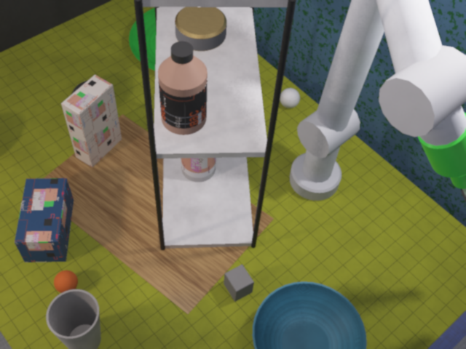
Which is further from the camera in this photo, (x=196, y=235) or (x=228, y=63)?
(x=196, y=235)

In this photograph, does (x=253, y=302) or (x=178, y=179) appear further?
(x=178, y=179)

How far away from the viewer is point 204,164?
1126 mm

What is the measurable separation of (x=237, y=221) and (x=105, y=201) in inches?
10.00

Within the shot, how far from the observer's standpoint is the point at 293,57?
1358 millimetres

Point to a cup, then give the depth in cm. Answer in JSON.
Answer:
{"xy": [75, 319], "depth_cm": 98.3}

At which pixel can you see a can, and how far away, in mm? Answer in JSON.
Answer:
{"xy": [201, 27], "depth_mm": 970}

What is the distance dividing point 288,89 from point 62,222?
0.547 meters

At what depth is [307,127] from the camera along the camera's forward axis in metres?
1.040

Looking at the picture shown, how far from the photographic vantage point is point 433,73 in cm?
65.6

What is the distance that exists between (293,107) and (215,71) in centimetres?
36.6

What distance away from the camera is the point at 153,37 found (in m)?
1.410

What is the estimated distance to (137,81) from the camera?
52.49 inches

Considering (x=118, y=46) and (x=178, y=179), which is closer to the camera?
(x=178, y=179)

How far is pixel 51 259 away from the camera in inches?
41.73

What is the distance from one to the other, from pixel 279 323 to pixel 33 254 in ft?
1.443

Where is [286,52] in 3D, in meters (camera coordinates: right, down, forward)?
(0.063, -0.144, 0.710)

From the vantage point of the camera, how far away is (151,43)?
139.6 centimetres

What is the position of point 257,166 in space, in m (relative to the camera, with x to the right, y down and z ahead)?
(0.049, -0.015, 1.213)
